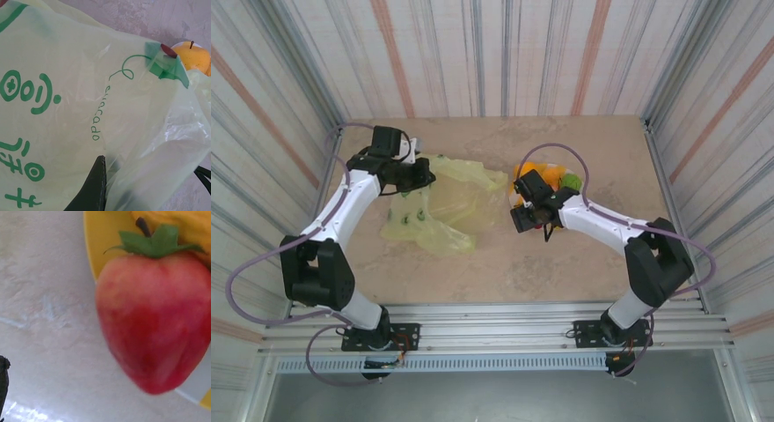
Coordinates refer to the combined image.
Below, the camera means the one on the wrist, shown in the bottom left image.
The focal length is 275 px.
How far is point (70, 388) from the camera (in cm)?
16.5
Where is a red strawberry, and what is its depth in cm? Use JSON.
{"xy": [158, 316], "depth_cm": 11.4}
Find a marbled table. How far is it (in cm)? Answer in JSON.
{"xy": [33, 295], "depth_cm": 16.7}
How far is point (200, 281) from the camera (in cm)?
12.0
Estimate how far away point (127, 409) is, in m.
0.17
